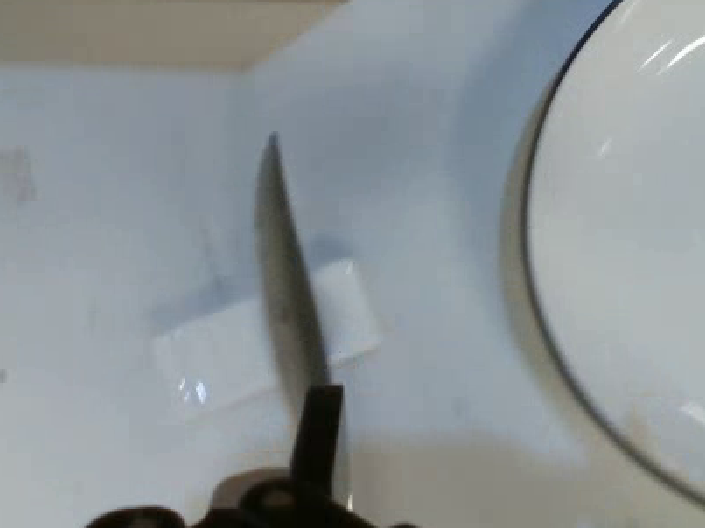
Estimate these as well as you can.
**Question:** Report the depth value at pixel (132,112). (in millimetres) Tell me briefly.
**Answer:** Roughly 362 mm from the viewpoint.

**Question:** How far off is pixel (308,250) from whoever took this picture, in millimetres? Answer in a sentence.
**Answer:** It's roughly 351 mm from the lens.

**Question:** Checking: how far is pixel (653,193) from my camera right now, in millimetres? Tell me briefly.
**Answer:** 326 mm or so.

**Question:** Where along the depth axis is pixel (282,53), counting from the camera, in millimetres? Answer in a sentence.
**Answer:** It's roughly 352 mm from the lens.

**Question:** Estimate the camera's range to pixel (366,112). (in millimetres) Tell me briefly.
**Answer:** Estimated at 347 mm.

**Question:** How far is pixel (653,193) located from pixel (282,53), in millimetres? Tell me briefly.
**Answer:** Somewhere around 129 mm.

